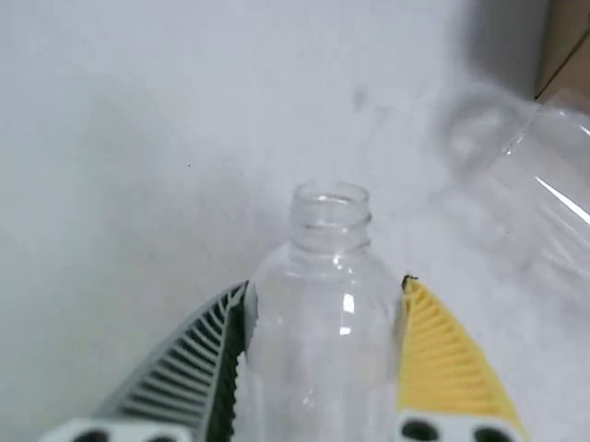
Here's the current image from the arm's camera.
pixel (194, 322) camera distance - 10.5 cm
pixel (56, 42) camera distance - 23.9 cm
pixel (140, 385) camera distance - 8.5 cm
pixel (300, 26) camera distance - 21.2 cm
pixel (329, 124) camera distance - 19.6 cm
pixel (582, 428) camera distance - 15.1 cm
